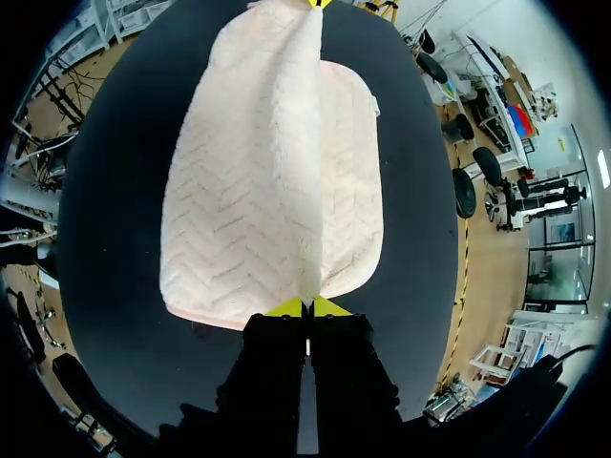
[INFO] distant one of the point at (405, 284), the point at (257, 219): The point at (405, 284)
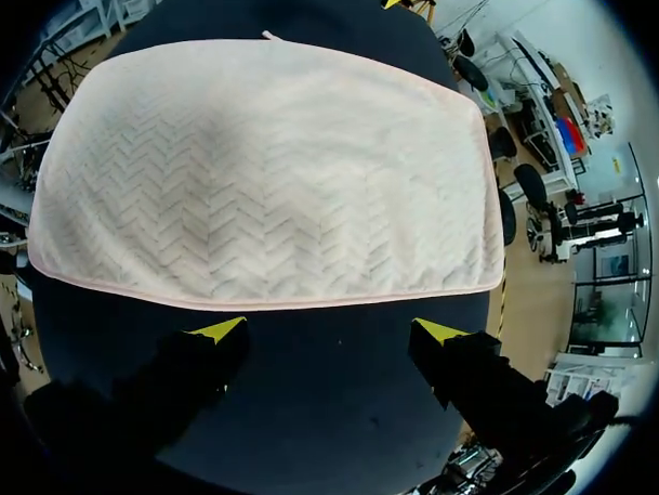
[INFO] distant one of the point at (469, 169), the point at (337, 321): The point at (469, 169)
